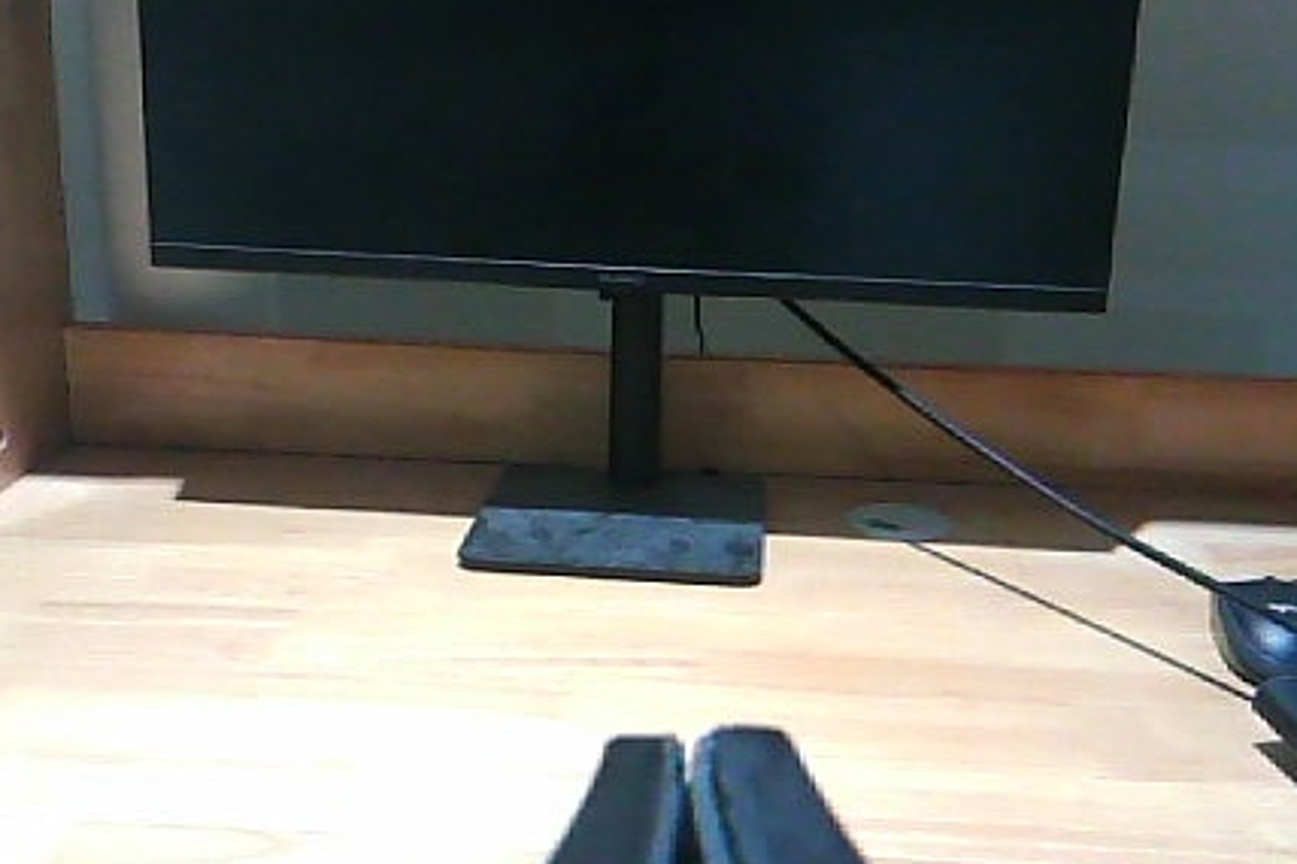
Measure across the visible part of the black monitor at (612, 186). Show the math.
Physical size ≈ 54.0 cm
Edges: (150, 186), (1119, 186)
Apparent size = 1119 − 150 = 969 px
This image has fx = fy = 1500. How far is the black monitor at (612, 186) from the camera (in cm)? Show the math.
Depth = focal length × physical size / apparent size = 1500 × 54.0 / 969 = 83.6 cm
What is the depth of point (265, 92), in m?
0.832
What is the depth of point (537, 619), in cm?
78.8
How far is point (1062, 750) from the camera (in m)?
0.675
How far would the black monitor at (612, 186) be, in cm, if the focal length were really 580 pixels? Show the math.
Depth = focal length × physical size / apparent size = 580 × 54.0 / 969 = 32.3 cm
